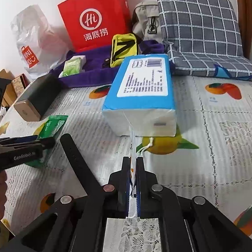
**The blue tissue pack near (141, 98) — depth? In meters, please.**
0.158 m

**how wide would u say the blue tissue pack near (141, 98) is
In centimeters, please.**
8.5 cm

